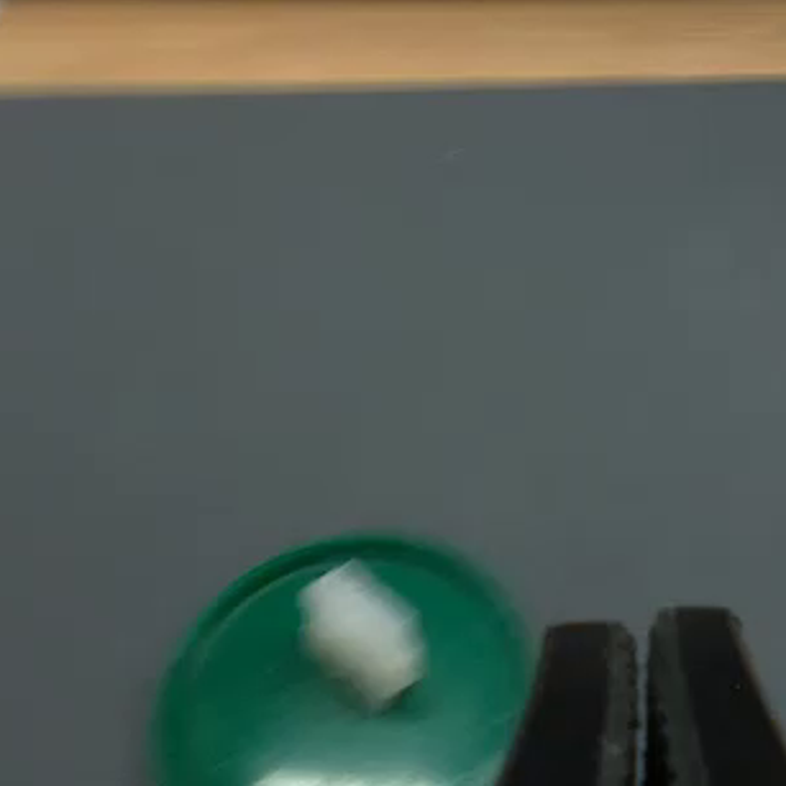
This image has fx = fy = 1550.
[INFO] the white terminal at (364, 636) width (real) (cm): 3.5
